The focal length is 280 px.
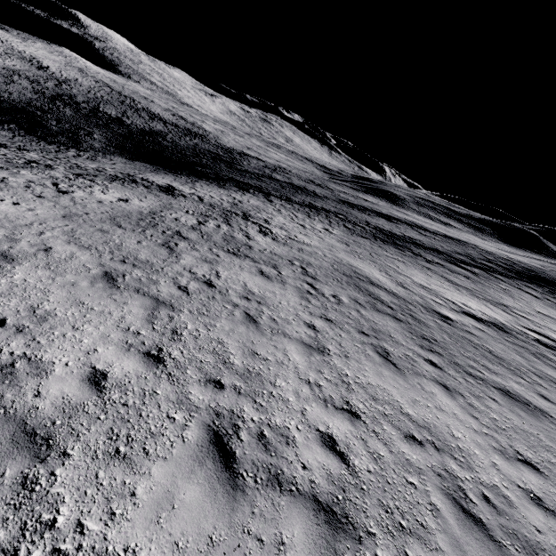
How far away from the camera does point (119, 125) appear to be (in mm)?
64472

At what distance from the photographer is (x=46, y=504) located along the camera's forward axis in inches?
122

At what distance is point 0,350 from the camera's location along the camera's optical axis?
15.5ft

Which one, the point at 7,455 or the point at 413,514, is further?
the point at 413,514

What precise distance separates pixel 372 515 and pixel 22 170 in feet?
79.5

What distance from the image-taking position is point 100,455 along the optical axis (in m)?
3.71

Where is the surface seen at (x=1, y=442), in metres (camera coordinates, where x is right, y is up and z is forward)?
(-3.39, -2.02, 3.51)

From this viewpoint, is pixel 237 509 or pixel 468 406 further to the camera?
pixel 468 406

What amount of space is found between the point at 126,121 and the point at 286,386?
84001 millimetres

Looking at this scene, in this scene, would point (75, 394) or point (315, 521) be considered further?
point (75, 394)

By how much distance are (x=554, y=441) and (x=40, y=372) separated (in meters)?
11.5

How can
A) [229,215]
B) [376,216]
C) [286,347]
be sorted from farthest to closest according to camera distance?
[376,216] → [229,215] → [286,347]

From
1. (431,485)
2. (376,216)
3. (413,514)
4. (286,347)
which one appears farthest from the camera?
(376,216)

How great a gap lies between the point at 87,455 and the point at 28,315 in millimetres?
3540

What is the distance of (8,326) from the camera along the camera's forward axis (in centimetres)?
524

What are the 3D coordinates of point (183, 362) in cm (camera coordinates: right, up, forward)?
(-190, -171, 575)

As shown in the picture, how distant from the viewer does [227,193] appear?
1354 inches

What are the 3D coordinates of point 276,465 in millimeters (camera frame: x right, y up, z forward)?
(-23, -2868, 4325)

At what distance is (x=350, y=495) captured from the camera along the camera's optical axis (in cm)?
424

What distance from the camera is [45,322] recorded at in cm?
562

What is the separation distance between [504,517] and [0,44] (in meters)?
122

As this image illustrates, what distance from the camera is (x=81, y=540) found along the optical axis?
292 centimetres

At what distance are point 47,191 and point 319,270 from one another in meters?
14.3
